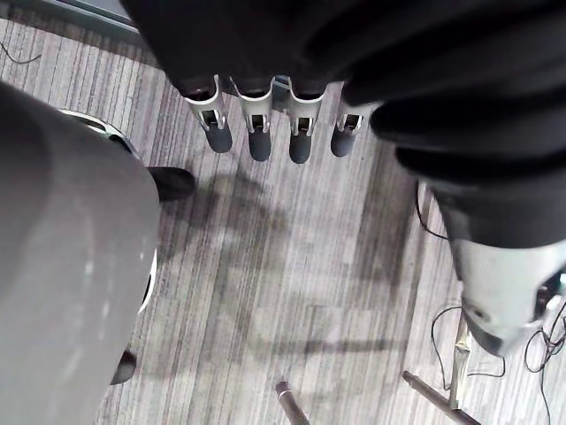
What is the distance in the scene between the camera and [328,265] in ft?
2.294

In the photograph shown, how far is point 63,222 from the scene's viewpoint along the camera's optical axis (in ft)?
0.420

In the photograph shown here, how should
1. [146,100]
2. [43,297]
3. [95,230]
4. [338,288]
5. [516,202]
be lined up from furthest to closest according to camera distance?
[338,288] > [146,100] > [95,230] > [43,297] > [516,202]

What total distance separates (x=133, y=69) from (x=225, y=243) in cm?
39.3

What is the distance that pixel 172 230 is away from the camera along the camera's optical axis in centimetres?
57.2

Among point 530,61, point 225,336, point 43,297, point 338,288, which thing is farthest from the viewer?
point 338,288

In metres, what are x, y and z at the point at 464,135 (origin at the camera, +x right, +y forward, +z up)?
(0.039, 0.061, 0.019)

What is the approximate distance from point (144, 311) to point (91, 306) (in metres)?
0.479

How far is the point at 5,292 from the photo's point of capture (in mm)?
106

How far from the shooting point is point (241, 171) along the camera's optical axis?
61.4 centimetres

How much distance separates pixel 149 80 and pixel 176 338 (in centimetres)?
54.0

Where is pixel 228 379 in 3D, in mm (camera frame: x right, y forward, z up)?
(-145, 626, -371)

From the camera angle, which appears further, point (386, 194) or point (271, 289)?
point (386, 194)

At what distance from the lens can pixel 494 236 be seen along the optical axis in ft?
0.261

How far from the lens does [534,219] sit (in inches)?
2.74

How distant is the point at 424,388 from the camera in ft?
2.388

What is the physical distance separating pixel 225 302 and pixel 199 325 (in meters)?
0.072

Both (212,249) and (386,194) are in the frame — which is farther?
(386,194)

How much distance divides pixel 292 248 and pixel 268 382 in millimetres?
335

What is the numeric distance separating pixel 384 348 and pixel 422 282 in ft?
0.738

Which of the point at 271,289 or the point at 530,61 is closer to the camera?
the point at 530,61

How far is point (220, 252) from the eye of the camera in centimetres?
60.7

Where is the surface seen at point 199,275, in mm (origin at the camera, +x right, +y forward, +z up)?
(-202, 593, -124)
